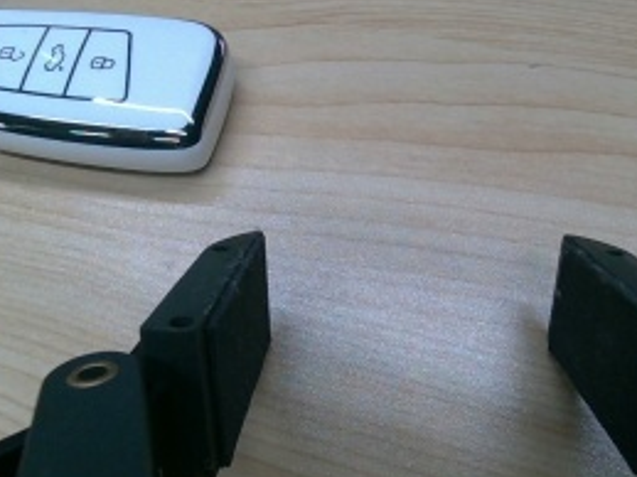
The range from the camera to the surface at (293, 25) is 16 cm.
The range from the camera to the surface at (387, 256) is 12 cm.
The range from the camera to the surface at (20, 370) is 11 cm.
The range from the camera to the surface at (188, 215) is 12 cm.
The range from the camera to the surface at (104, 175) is 13 cm.
